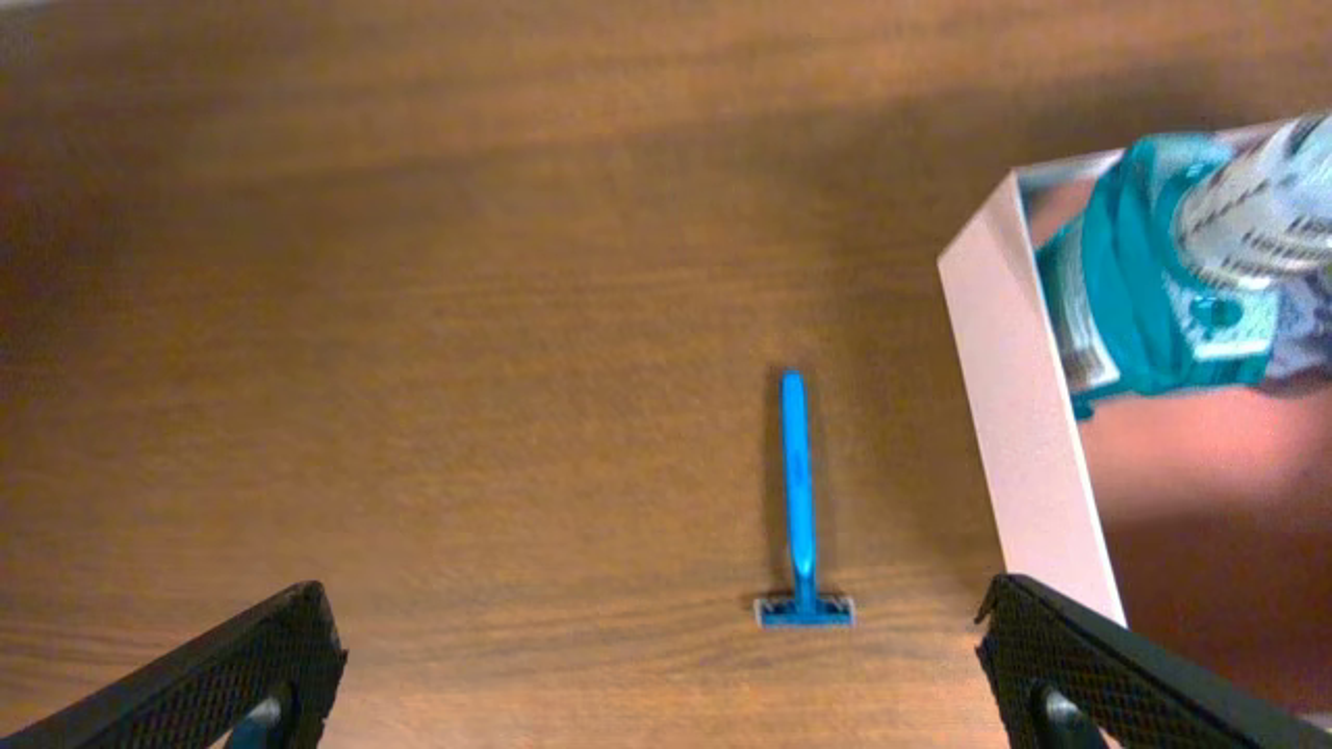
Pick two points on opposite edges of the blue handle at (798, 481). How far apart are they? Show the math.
Actual span ≈ 10.6 cm
Opposite edges: (792, 371), (806, 608)
Span in the image = √((806 - 792)² + (608 - 371)²) = 237 px
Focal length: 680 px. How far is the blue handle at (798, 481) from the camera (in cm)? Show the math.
Distance from the camera = focal length × actual span / span in the image = 680 × 10.6 / 237 = 30.4 cm
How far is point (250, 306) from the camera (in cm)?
37.3
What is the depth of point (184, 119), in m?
0.41
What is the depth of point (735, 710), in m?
0.30
